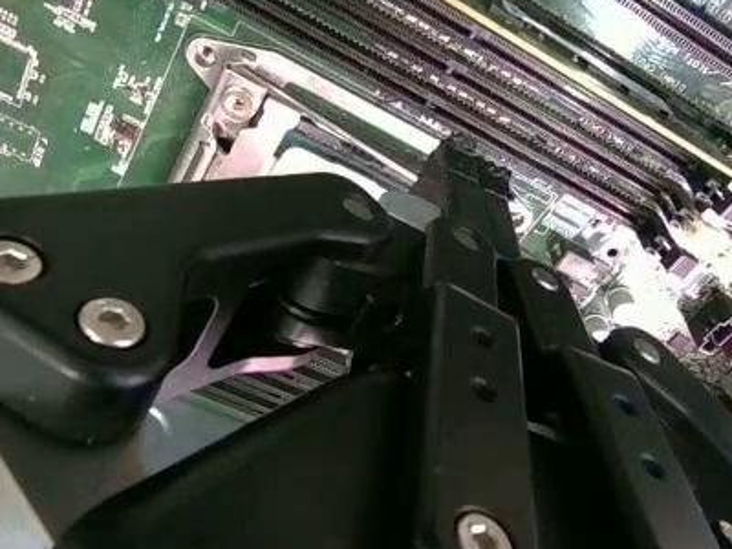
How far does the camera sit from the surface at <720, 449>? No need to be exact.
about 0.10 metres
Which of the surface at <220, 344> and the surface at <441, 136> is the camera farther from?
the surface at <441, 136>
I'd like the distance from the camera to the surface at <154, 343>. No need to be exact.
about 0.07 metres
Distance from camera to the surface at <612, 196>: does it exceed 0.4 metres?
no
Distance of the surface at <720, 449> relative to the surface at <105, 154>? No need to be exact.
about 0.17 metres
